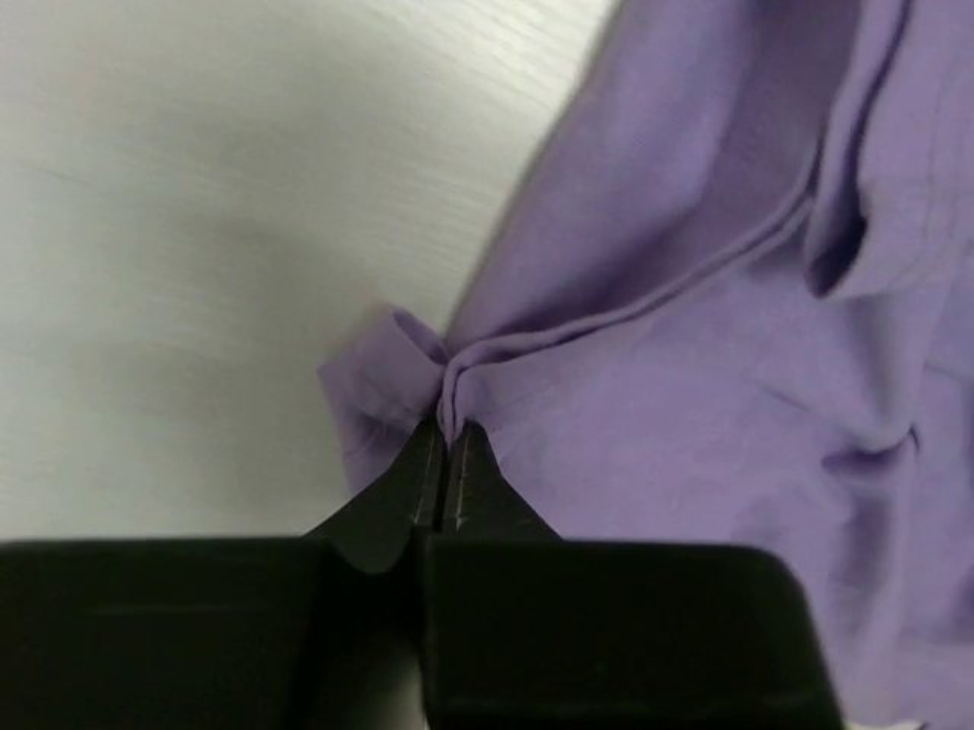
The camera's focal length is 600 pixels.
Operator: left or right for the purple cloth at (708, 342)
Use a full sentence.
Robot: To grasp the purple cloth, the jaws have to slide right.
Operator: If we only count the gripper's forward direction, how far is the purple cloth from the fingertips? I need it in centimetres. Use a full sentence.
Robot: The along-axis distance from the fingertips to the purple cloth works out to 2.1 cm.
